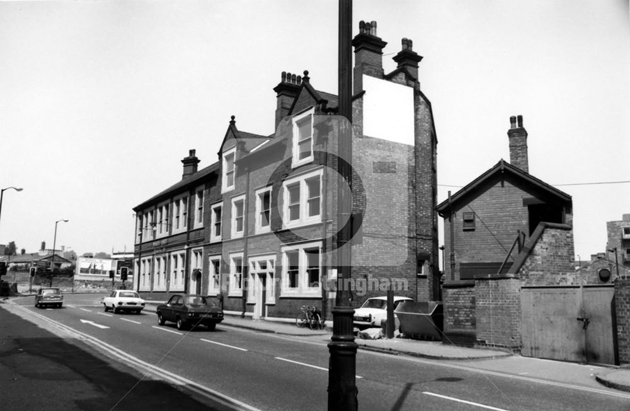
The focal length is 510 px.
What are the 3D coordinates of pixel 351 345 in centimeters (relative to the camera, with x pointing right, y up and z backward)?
(36, -140, -506)

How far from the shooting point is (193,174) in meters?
42.7

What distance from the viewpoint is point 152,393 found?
8656mm

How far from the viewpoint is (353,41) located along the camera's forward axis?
26328 millimetres

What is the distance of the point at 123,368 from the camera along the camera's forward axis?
438 inches

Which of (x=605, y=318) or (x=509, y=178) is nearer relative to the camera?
(x=605, y=318)

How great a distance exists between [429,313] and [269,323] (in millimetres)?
9705

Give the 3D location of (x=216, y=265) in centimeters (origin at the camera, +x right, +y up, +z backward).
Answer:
(-640, -386, -3297)

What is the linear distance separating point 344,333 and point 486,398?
493 cm

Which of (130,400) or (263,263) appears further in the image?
(263,263)

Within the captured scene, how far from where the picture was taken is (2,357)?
1222 centimetres

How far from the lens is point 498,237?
2412cm

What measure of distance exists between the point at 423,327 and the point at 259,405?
11.3 meters

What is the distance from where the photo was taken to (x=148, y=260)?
45.5m

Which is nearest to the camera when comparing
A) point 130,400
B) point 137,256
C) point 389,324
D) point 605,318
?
point 130,400

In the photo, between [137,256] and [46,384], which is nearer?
[46,384]

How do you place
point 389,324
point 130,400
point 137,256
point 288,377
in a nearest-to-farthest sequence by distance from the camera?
point 130,400 → point 288,377 → point 389,324 → point 137,256

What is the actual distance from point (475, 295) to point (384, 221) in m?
8.67

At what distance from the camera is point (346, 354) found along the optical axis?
16.5 ft

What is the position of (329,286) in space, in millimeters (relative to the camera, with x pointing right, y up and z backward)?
(648, -3545, -22250)

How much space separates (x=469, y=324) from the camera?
16.2 meters

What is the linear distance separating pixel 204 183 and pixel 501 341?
25238mm

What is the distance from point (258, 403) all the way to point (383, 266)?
644 inches
